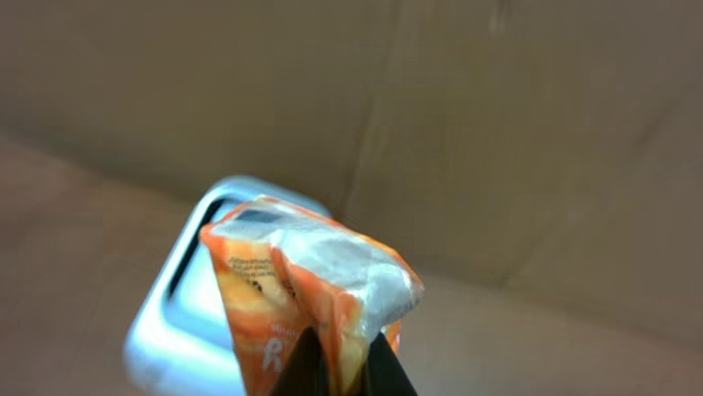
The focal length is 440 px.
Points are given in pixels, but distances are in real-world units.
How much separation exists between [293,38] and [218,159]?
0.15 meters

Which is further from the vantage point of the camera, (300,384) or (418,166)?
(418,166)

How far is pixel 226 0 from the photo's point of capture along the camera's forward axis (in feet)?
0.73

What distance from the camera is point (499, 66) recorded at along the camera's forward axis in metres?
0.21

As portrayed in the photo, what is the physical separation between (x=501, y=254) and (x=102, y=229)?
1.048 feet

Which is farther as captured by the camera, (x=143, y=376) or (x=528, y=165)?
(x=143, y=376)

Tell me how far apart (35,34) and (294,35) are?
188 mm

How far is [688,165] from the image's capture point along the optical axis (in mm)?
232

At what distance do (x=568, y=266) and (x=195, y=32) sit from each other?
31.1 cm

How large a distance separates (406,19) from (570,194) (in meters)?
0.15

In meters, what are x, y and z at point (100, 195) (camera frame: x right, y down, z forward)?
(-0.210, -0.002, 0.363)

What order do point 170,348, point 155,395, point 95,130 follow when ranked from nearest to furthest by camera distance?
1. point 170,348
2. point 155,395
3. point 95,130

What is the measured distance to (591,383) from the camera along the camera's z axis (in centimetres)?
32.4

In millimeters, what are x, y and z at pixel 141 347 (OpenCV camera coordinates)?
(-126, 89, 260)

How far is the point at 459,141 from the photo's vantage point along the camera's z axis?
0.850 feet

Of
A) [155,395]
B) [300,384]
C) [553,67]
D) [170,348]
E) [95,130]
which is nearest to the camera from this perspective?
[300,384]

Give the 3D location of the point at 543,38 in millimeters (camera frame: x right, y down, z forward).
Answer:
(87, -73, 194)

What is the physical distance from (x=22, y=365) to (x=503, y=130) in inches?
13.36

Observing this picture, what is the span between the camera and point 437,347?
0.33m

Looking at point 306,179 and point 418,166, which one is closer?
point 418,166

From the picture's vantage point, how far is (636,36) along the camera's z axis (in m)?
0.18

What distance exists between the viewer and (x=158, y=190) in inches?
14.67

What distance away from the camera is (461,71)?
22.0cm
